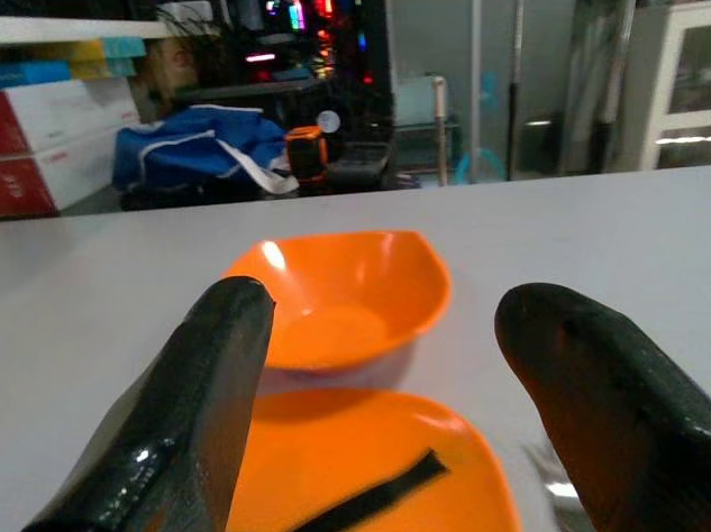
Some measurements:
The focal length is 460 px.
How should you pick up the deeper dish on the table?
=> Grip it gently by its rim and keep it level as you lift.
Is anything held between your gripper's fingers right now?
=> No, the gripper looks empty.
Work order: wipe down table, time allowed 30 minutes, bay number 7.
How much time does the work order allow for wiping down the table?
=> The work order allows 30 minutes.
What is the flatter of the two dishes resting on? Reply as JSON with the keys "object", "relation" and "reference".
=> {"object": "flatter orange dish", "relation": "on", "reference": "table"}
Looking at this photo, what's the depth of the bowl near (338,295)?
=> About 42 centimetres
